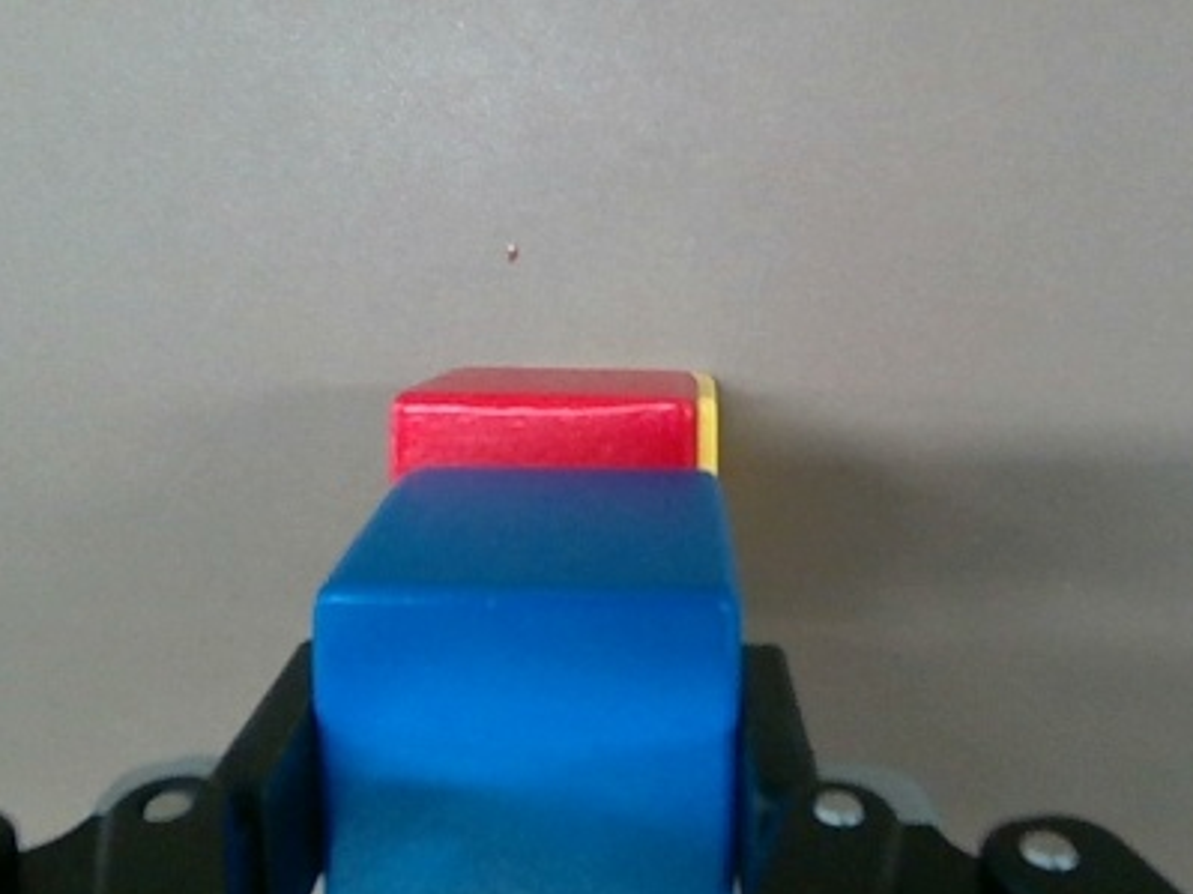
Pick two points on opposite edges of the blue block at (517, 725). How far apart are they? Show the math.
Actual size ≈ 5.0 cm
Opposite edges: (321, 725), (737, 725)
Size in the image = 737 - 321 = 416 px
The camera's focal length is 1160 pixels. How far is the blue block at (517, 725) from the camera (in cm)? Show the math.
Depth = focal length · actual size / size in the image = 1160 · 5.0 / 416 = 13.9 cm
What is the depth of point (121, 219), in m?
0.289
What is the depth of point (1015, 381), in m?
0.275
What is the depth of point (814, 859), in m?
0.107
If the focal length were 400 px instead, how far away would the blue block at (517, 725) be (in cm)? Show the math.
Depth = focal length · actual size / size in the image = 400 · 5.0 / 416 = 4.8 cm
